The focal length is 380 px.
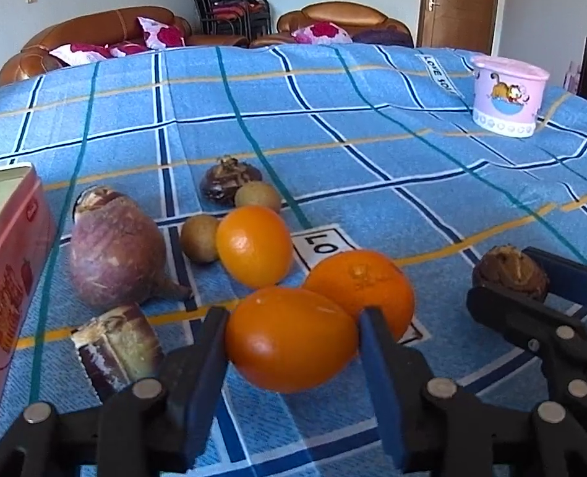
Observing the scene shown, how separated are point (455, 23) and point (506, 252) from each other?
442.3 centimetres

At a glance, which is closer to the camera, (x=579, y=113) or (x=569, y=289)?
(x=569, y=289)

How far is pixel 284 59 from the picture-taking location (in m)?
0.427

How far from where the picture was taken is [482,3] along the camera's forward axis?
3.223 metres

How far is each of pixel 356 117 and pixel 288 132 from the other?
85mm

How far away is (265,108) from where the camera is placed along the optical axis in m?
0.373

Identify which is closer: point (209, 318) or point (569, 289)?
point (209, 318)

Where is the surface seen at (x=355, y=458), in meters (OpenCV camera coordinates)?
(0.021, 0.075, 0.112)

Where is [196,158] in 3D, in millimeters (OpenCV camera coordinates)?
(-79, -64, 294)

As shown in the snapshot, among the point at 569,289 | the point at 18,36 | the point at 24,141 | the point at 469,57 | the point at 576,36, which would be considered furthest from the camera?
the point at 576,36

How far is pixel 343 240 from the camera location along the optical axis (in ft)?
0.695

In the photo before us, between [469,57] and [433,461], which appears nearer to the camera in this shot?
[433,461]

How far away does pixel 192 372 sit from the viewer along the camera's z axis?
84 mm

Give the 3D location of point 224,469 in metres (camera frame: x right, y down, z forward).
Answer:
(-0.023, 0.077, 0.107)

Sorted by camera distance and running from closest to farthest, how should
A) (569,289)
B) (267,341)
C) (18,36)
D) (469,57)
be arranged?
(267,341) < (569,289) < (469,57) < (18,36)

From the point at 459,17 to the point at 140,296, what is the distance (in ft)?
14.771

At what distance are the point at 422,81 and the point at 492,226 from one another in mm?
313

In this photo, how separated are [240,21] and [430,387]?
4002 millimetres

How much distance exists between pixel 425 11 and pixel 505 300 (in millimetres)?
4379

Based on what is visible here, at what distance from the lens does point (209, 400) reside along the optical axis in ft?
0.279

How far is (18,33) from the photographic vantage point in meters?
1.768

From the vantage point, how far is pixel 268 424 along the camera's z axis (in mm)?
122

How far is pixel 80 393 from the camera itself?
12.4cm
